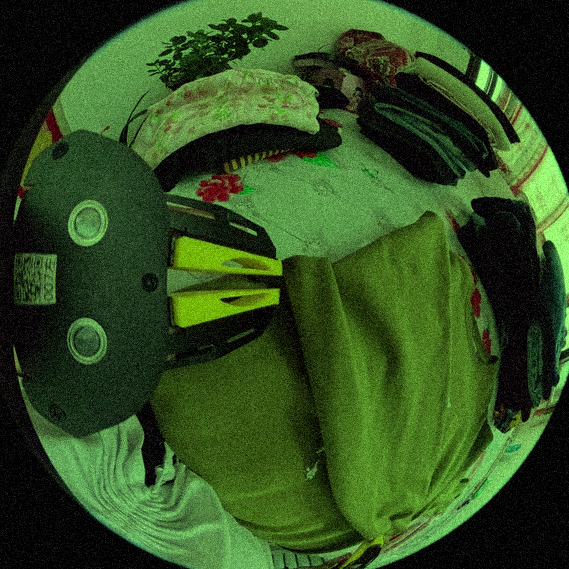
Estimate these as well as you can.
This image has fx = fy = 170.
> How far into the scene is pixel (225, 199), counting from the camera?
The depth of pixel (225, 199) is 25.7 centimetres.
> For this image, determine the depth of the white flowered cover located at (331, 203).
In camera coordinates, the white flowered cover located at (331, 203) has a depth of 27.0 centimetres.
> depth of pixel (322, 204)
Pixel (322, 204) sits 26.7 centimetres from the camera.
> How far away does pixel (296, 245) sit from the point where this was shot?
The distance from the camera to pixel (296, 245) is 23.9 centimetres.
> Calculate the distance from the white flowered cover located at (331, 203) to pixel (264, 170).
A string stretched from the white flowered cover located at (331, 203) to pixel (264, 170) would measure 15.2 centimetres.
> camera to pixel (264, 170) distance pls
From where the picture was taken, pixel (264, 170) is about 28.8 centimetres away.
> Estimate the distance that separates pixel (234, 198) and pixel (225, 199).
Pixel (225, 199) lies at a distance from pixel (234, 198) of about 1.6 centimetres.
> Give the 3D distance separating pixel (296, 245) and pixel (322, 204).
Taking depth into account, pixel (296, 245) and pixel (322, 204) are 10.3 centimetres apart.
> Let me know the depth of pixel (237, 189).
Judging by eye, pixel (237, 189) is 26.7 centimetres from the camera.
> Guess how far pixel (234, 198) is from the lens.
The estimated depth of pixel (234, 198) from the camera is 25.9 centimetres.
